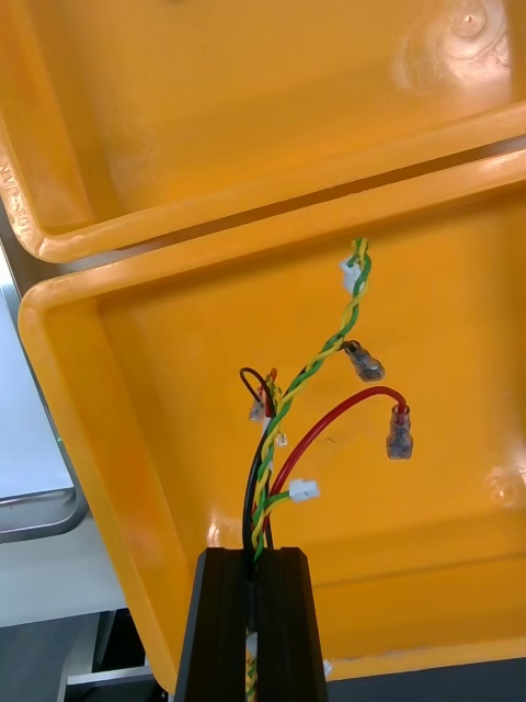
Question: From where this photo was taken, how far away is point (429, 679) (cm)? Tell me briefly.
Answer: Looks like 35.7 centimeters.

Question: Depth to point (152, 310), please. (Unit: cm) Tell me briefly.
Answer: The depth is 30.3 centimeters.

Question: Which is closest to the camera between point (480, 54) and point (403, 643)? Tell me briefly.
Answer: That would be point (480, 54).

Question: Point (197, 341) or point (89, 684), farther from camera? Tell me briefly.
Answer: Point (89, 684) is further away.

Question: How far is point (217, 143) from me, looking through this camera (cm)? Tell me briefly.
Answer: The depth is 27.3 centimeters.

